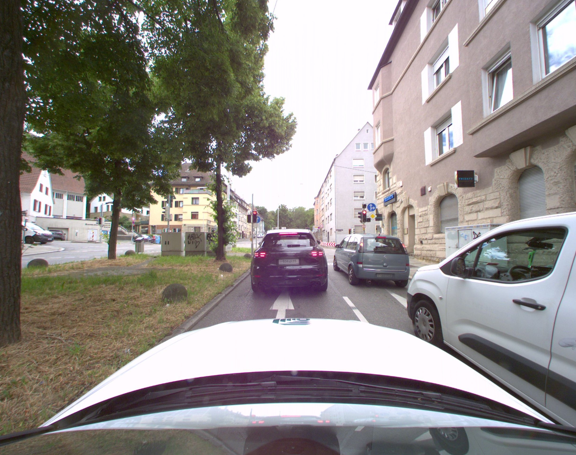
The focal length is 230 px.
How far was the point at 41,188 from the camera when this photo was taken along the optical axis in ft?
117

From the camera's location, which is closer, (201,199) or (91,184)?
(91,184)

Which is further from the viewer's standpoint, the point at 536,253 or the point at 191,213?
the point at 191,213

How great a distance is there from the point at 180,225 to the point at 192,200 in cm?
562

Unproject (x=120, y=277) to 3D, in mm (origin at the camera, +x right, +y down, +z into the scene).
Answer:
(-3930, 1170, 5351)

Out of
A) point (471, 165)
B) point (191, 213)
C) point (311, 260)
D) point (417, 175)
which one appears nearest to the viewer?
point (311, 260)

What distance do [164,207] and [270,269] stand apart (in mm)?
13133

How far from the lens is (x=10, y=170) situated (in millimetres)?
2543

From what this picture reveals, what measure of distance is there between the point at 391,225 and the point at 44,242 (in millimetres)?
31260

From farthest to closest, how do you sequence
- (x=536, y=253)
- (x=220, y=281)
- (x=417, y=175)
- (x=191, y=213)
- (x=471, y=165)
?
(x=191, y=213) → (x=417, y=175) → (x=471, y=165) → (x=220, y=281) → (x=536, y=253)

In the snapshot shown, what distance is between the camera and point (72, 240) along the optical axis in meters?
35.6

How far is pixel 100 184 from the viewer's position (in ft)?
30.1

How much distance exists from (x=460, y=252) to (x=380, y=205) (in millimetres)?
16391

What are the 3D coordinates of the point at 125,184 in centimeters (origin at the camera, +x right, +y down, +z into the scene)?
(-711, -185, 1005)

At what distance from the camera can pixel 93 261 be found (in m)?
9.38

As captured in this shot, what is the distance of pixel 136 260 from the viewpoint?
33.1 feet

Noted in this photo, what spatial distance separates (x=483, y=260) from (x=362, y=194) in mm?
36078

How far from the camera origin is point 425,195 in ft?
38.8

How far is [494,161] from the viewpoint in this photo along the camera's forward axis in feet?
25.5

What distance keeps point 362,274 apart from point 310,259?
84.4 inches

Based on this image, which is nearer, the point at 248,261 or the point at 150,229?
the point at 248,261

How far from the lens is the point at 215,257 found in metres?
10.5

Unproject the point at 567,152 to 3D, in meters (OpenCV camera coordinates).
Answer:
(6.94, -1.83, 5.71)
